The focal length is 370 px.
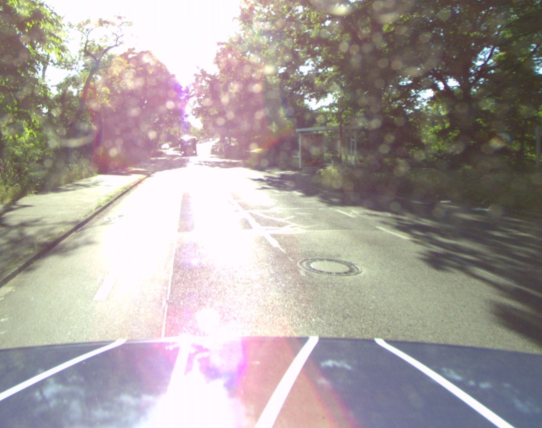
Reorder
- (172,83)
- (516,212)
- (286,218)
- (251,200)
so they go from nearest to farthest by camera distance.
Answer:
(286,218) → (516,212) → (251,200) → (172,83)

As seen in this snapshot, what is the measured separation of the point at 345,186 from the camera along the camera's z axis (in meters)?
13.4

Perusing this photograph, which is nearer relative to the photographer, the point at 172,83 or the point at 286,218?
the point at 286,218

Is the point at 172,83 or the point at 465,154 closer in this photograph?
the point at 465,154

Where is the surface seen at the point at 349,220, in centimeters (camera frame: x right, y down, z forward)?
(162, 8, 918)

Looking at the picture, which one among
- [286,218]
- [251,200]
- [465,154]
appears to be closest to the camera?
[286,218]

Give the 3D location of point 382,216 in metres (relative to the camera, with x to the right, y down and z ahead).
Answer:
(2.53, -0.03, 10.00)

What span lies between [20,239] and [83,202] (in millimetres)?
4393

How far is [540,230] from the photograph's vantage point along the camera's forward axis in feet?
28.0

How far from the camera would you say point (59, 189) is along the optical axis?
1293 cm

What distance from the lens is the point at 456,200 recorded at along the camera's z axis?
1128 cm

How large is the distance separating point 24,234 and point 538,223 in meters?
9.97

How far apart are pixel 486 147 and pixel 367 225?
18531 millimetres

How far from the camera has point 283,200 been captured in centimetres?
1166

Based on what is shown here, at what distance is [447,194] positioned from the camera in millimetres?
11905

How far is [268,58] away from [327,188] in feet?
21.2

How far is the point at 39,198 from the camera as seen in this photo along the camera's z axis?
10.5m

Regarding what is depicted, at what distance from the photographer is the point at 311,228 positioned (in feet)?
26.4

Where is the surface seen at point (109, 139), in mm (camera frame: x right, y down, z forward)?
(-17684, -7933, 37537)

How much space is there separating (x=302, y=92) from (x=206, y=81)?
74.2 feet

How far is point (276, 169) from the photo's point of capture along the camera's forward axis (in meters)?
24.7

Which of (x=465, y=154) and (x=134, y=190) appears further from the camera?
(x=465, y=154)

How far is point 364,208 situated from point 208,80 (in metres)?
38.9
